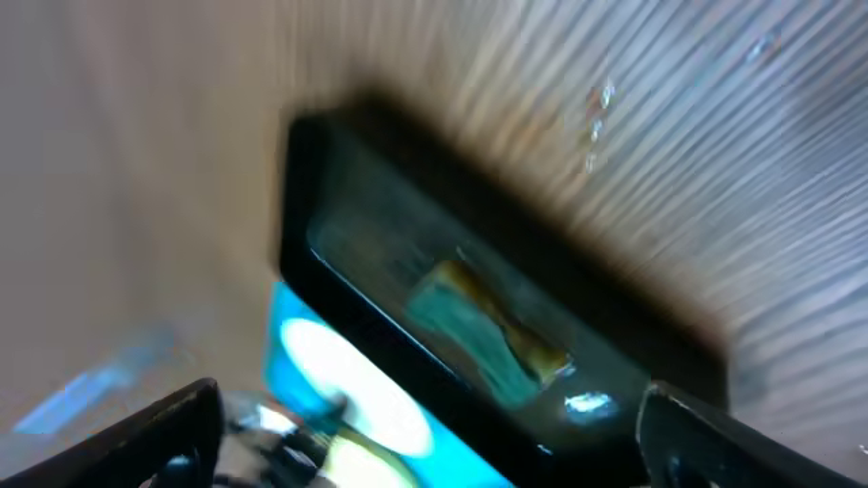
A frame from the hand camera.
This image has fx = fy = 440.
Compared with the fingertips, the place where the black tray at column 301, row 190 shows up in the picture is higher.
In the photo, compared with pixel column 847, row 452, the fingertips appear higher.
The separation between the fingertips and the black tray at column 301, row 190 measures 222 millimeters.
